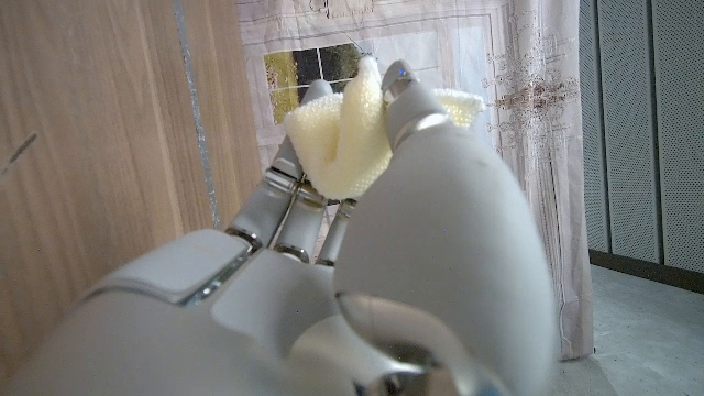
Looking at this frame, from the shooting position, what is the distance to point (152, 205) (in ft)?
0.69

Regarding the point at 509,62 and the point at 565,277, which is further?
the point at 565,277

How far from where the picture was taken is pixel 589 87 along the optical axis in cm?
122.5

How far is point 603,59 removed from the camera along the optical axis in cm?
116.7

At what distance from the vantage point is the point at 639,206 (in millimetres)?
1120

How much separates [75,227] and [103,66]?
11.5cm

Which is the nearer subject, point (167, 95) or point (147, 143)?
point (147, 143)

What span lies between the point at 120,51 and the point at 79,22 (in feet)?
0.10

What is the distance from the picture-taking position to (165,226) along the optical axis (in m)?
0.22

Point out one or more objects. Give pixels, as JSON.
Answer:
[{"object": "pale yellow folded sponge", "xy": [351, 130]}]

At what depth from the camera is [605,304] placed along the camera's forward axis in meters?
0.98

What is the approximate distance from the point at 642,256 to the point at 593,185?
361 mm

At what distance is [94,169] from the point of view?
0.533ft

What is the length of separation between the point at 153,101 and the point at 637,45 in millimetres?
1705

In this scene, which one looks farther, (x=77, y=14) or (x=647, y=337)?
(x=647, y=337)

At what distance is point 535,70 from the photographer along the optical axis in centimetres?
61.8

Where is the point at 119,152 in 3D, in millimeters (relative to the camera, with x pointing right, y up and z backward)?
(-180, 38, -185)

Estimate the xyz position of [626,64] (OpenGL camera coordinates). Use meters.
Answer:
(1.203, 0.587, -1.092)
